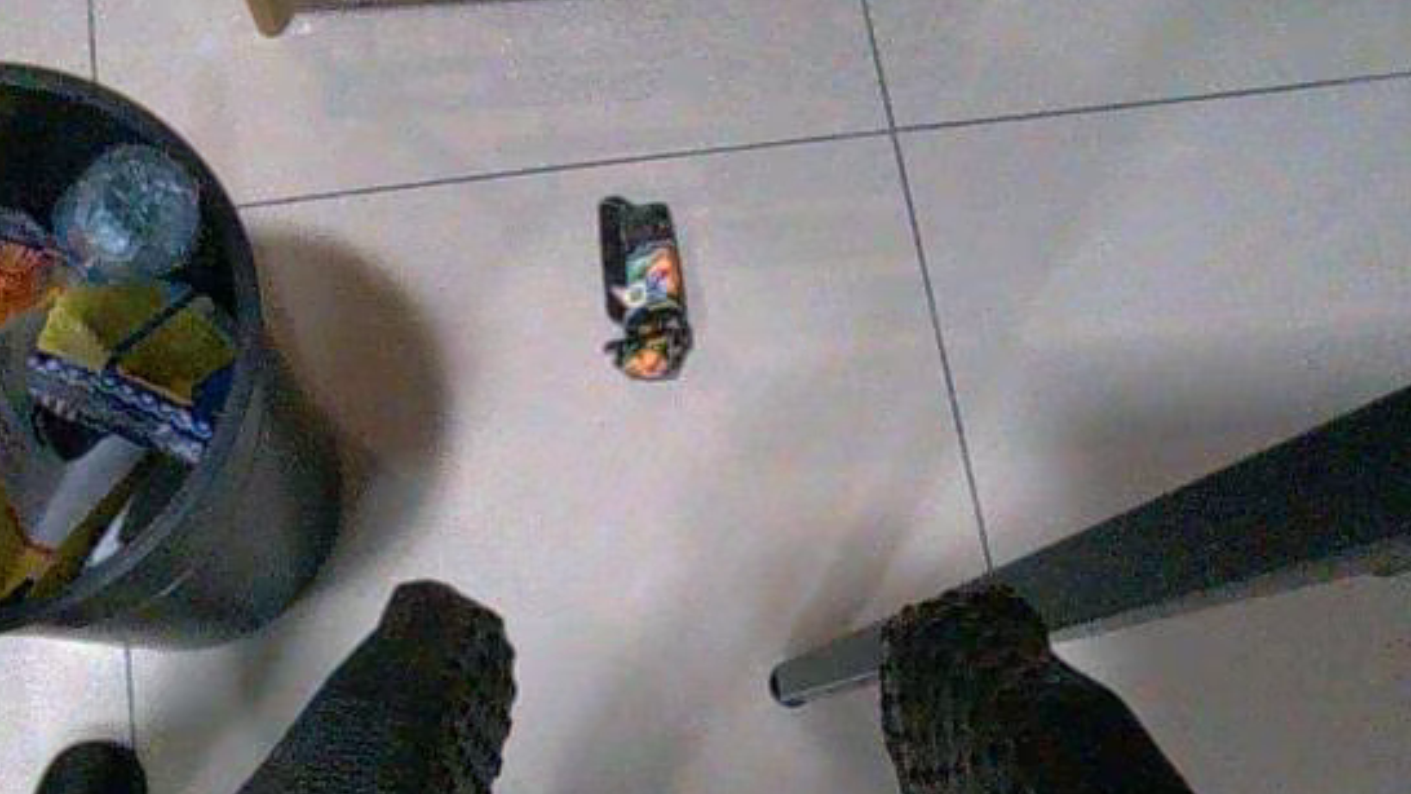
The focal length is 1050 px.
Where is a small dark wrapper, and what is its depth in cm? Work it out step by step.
Location: (644, 283)
Edge pixels: (638, 203), (653, 380)
Apparent size = √((653 - 638)² + (380 - 203)²) = 178 px
True size ≈ 12.1 cm
Distance = focal length × true size / apparent size = 1050 × 12.1 / 178 = 71.4 cm
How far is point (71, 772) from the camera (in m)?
0.614
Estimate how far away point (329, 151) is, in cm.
71.2
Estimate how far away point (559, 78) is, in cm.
72.6
